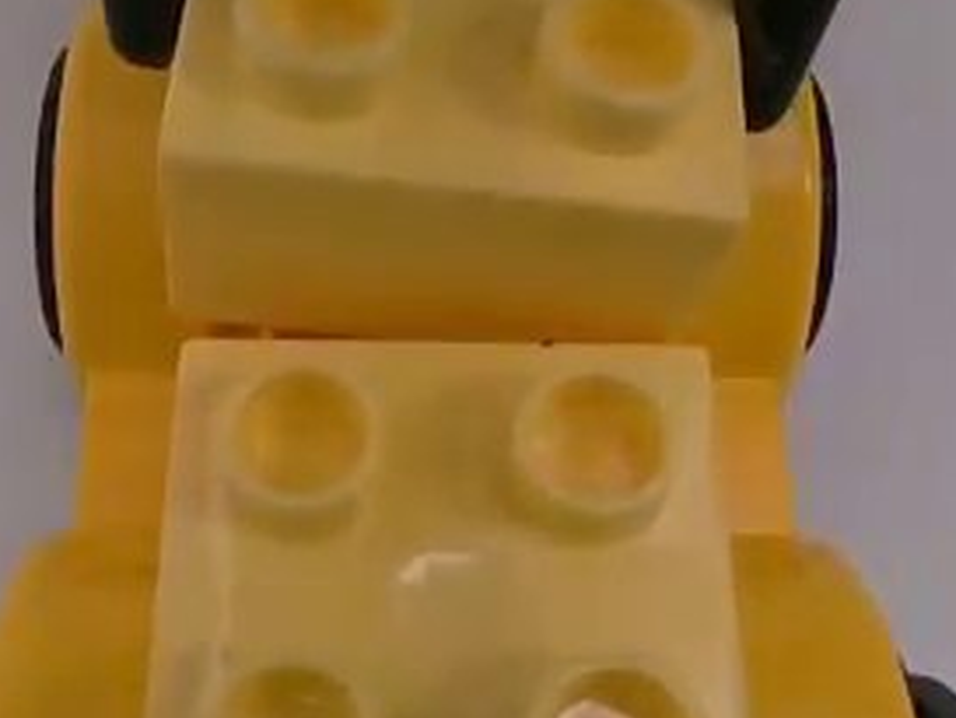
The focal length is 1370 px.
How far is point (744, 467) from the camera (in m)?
0.099
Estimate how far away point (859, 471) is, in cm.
12.4
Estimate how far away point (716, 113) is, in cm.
8.2
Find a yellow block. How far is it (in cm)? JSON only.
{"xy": [449, 124], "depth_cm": 8.0}
